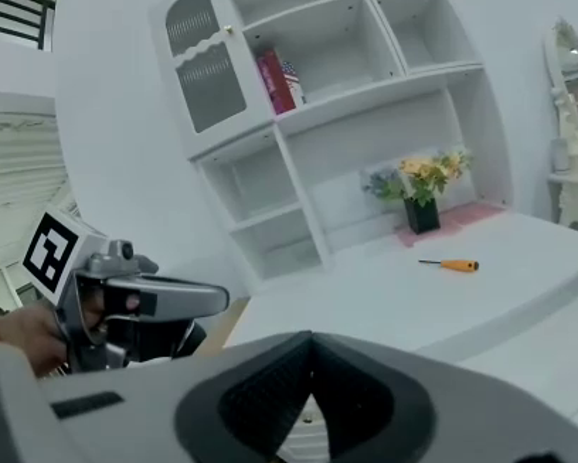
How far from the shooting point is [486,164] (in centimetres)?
60.2

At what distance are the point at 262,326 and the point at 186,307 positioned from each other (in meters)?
0.444

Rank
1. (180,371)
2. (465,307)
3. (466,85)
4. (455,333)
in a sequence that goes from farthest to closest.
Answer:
(466,85), (465,307), (455,333), (180,371)

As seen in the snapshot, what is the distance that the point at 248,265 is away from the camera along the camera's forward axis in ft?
2.506

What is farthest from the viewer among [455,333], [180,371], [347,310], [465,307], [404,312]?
[347,310]

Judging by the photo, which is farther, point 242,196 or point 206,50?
point 242,196

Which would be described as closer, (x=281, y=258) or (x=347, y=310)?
(x=347, y=310)

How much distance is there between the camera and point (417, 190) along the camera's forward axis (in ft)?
1.888

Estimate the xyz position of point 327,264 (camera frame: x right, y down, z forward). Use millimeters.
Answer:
(126, 107, 684)

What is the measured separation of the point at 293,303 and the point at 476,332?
46.3 cm

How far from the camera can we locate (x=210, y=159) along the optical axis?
2.207 feet

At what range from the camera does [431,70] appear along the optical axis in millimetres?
461

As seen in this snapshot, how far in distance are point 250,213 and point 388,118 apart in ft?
2.297

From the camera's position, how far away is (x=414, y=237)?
672 millimetres

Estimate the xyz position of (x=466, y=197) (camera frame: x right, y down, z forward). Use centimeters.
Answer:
(77.0, -15.2, 74.1)

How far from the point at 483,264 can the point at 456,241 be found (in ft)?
0.537

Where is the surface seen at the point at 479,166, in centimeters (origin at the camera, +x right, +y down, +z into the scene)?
(76.0, -26.9, 64.5)

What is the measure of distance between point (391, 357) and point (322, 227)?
0.830 metres

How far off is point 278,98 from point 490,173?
2.719 feet

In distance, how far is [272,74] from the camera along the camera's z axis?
23.90 inches

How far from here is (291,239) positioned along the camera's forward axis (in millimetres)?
936

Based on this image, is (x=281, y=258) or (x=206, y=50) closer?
(x=206, y=50)

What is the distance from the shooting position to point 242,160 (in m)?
0.873
